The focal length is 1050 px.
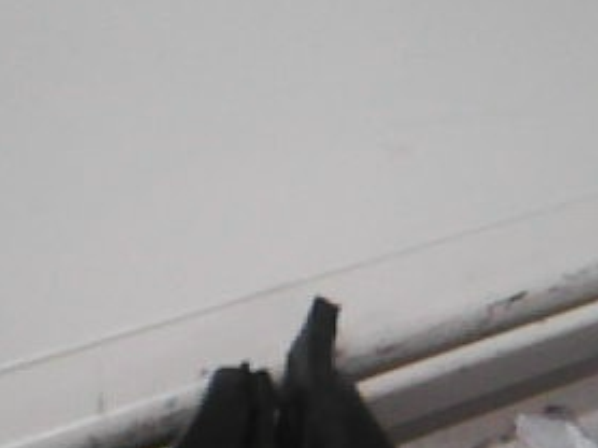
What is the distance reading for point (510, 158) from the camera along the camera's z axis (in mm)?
186

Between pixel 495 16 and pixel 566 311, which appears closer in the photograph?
pixel 566 311

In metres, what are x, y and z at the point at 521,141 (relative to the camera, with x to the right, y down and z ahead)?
(0.040, -0.015, 0.191)

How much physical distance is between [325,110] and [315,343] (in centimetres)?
8.2

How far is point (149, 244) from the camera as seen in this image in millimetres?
167

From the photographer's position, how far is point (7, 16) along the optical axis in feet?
0.739

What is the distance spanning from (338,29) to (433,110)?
3.5 cm

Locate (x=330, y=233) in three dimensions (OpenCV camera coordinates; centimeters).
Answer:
(0.5, 0.2, 16.8)

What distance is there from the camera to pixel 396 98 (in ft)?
0.665

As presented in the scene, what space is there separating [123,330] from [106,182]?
1.51 inches

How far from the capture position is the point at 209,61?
0.212 meters

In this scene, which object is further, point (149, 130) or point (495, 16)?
point (495, 16)

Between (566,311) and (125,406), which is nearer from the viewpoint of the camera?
(125,406)

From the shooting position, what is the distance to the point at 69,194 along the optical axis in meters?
0.177

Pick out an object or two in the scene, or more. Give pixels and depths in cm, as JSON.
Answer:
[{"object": "oven", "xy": [248, 123], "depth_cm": 19.5}]

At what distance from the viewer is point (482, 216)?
172 mm

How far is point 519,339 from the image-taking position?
0.522 ft

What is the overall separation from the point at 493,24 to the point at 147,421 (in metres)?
0.127
